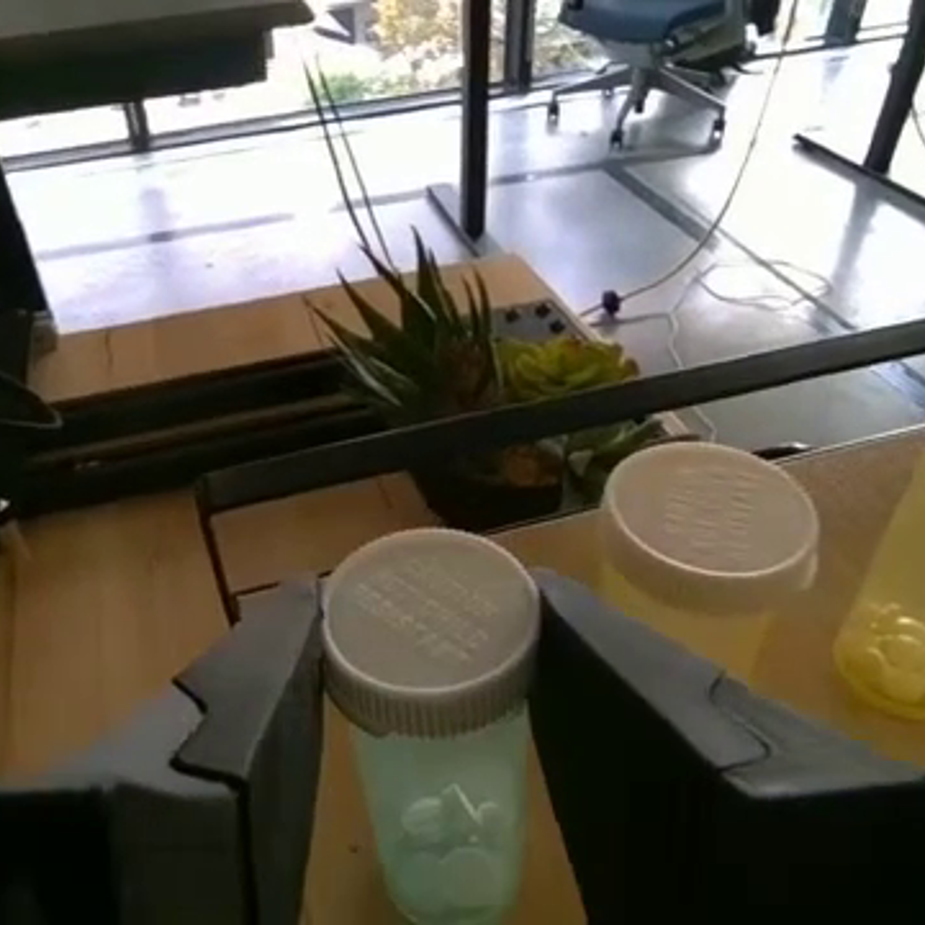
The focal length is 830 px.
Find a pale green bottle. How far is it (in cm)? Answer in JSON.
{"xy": [432, 769], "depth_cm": 9.2}
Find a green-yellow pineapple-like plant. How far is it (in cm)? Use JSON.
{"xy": [466, 361], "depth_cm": 33.5}
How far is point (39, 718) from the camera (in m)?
0.333
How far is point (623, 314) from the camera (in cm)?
213.6
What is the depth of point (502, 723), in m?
0.091
